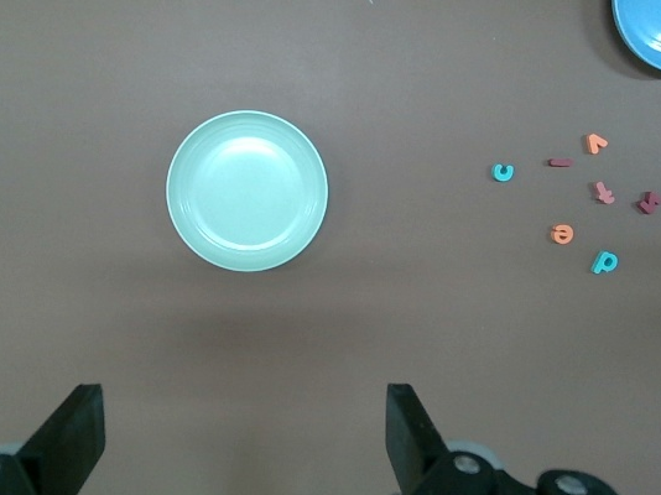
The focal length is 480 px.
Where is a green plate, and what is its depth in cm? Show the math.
Pixel: (249, 192)
Endpoints: (190, 248), (304, 134)
Span in the image = √((304 − 190)² + (248 − 134)²) = 161 px
True span ≈ 19.9 cm
Distance from the camera = focal length × true span ÷ span in the image = 480 × 19.9 ÷ 161 = 59.3 cm
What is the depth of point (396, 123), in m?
0.606
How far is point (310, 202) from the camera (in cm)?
60.4
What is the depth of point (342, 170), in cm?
61.3
